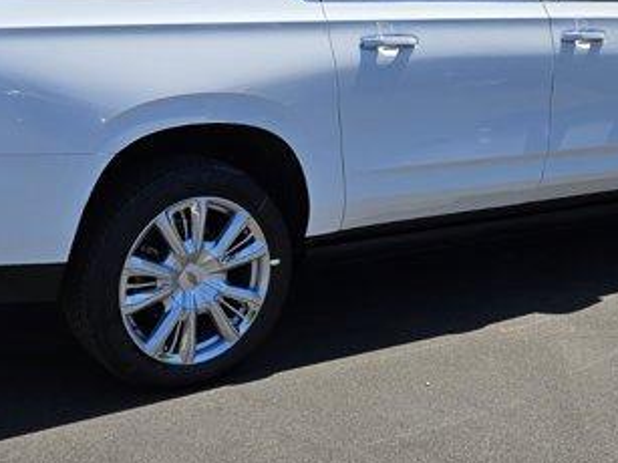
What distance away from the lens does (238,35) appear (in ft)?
13.0

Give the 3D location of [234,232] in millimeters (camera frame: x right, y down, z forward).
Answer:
(-260, 3, 4103)

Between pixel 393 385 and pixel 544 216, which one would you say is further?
pixel 544 216

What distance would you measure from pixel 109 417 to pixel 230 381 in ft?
1.68

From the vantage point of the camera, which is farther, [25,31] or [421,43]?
[421,43]

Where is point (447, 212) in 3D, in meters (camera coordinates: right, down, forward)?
(0.55, -0.08, 4.70)

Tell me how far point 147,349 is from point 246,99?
91 centimetres

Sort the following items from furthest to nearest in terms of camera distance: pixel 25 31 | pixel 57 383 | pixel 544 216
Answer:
pixel 544 216 → pixel 57 383 → pixel 25 31

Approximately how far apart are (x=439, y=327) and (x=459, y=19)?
4.16 ft

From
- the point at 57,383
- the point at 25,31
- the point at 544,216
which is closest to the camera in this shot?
the point at 25,31

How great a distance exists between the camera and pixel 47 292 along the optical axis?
12.4 ft

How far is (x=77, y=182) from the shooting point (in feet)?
12.1

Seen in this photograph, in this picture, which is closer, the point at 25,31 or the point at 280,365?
the point at 25,31

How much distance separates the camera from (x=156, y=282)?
399cm

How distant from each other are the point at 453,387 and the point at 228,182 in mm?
1090

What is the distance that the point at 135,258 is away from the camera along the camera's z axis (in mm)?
3913

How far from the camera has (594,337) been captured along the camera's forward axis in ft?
15.7

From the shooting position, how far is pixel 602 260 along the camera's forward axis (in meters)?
5.97

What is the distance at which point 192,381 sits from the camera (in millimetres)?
4150

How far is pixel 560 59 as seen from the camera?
190 inches

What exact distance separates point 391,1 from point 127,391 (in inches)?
67.4

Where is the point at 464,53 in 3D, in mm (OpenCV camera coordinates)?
(595, -684, 4498)

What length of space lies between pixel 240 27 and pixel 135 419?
4.46ft
